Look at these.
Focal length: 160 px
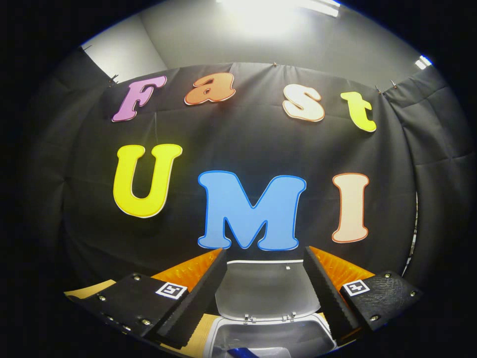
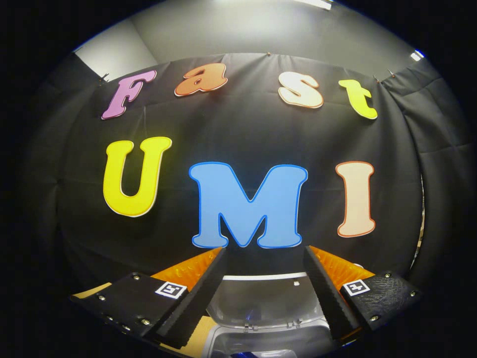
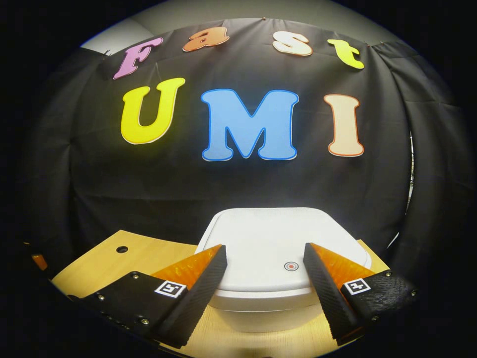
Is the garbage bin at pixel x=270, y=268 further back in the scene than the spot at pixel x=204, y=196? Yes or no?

no

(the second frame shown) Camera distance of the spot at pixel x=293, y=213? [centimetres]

~43.6 cm

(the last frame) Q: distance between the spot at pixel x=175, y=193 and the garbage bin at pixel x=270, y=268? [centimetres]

~52.1 cm

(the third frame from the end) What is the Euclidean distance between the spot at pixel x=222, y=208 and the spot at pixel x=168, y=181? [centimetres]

~20.8 cm

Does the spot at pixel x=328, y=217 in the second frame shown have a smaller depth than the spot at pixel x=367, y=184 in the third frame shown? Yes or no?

yes

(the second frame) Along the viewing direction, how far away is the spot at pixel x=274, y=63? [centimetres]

~53.5 cm

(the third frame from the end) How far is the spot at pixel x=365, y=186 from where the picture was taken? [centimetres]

~47.3 cm

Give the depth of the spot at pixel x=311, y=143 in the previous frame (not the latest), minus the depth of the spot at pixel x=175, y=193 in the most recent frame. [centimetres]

-10.8 cm

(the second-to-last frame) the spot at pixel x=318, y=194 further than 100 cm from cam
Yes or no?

no

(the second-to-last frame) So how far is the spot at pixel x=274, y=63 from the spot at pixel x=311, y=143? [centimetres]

~49.2 cm

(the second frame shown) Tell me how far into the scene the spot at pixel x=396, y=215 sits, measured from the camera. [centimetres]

~38.3 cm

